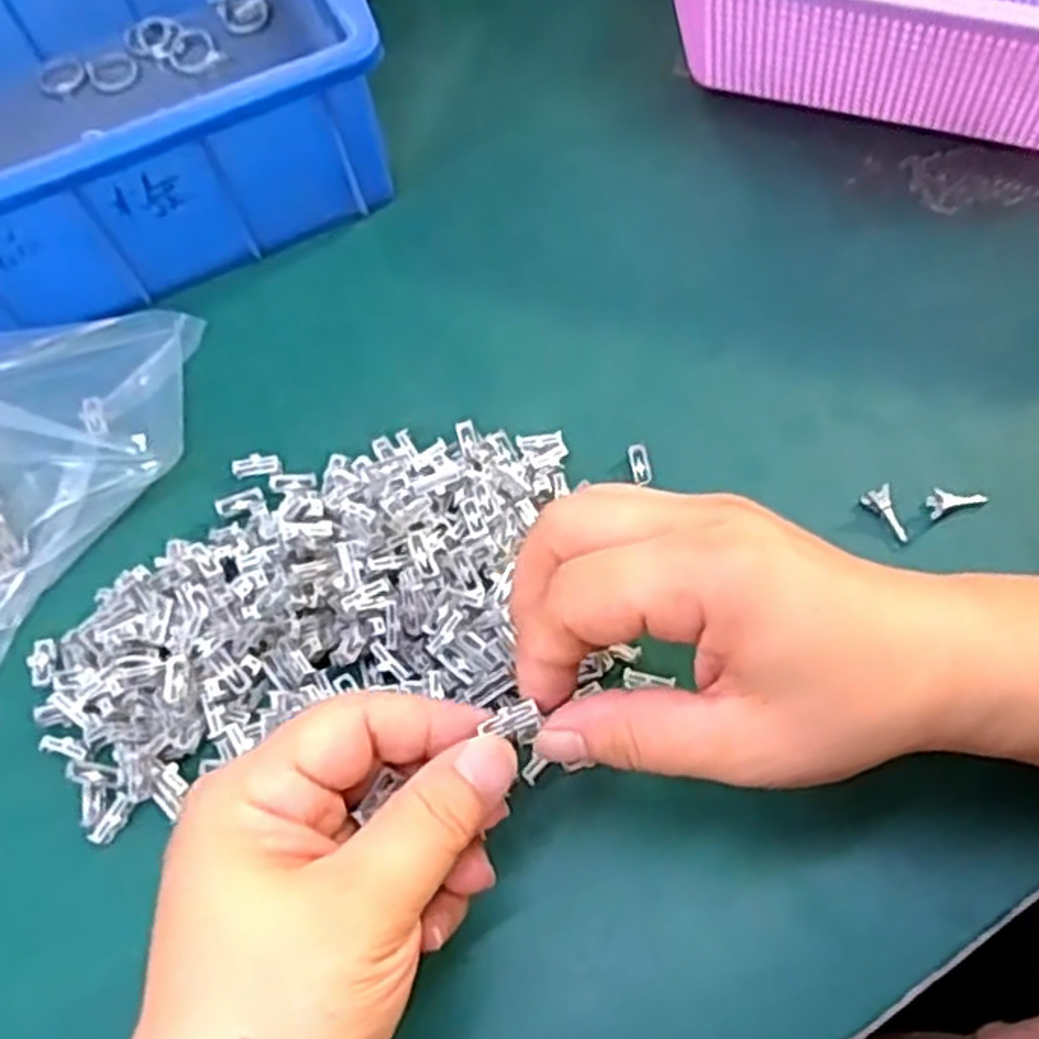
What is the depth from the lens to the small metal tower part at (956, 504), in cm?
32.5
